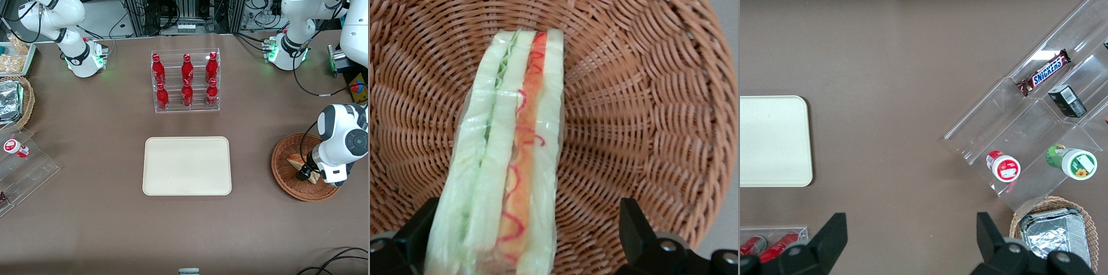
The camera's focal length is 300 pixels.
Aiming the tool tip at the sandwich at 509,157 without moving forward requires 10mm to the left and 32mm up.
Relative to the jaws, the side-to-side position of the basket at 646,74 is 76mm to the right.
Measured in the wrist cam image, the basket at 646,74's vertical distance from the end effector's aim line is 68mm up.
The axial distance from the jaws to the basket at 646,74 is 59mm.
